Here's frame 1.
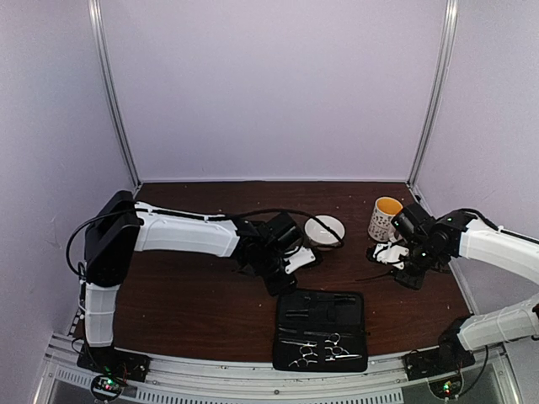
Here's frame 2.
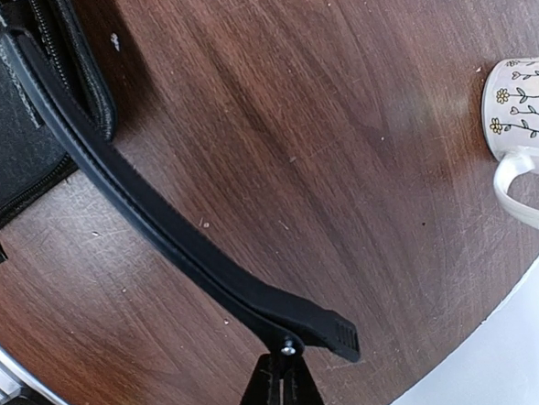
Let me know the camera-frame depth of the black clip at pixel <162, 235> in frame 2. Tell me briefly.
Approximately 6.4 cm.
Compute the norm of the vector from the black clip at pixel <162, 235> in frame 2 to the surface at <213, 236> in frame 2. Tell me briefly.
Straight line: 9.4 cm.
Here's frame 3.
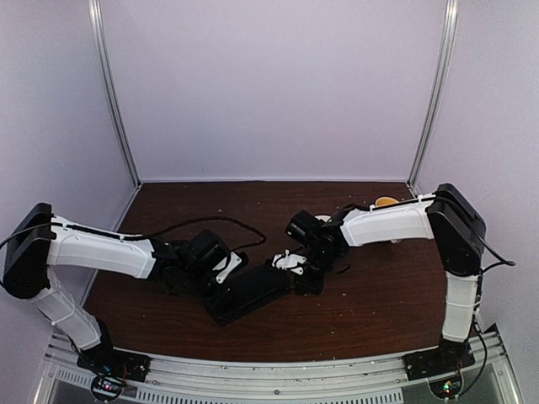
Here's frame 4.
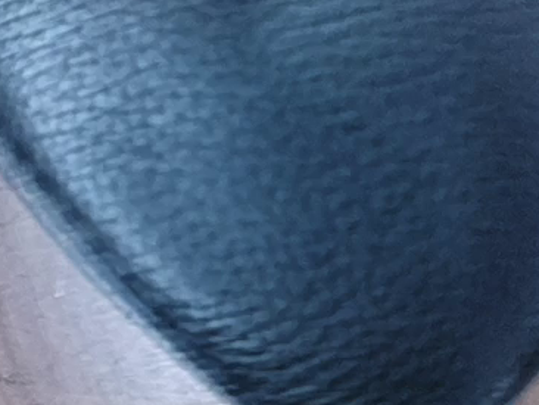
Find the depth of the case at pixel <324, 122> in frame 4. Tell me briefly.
About 8.2 cm.
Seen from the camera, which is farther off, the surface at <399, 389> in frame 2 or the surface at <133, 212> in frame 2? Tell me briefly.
It would be the surface at <399, 389> in frame 2.
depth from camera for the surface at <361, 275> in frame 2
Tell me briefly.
Its depth is about 19.1 cm.
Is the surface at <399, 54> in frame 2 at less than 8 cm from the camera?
nope
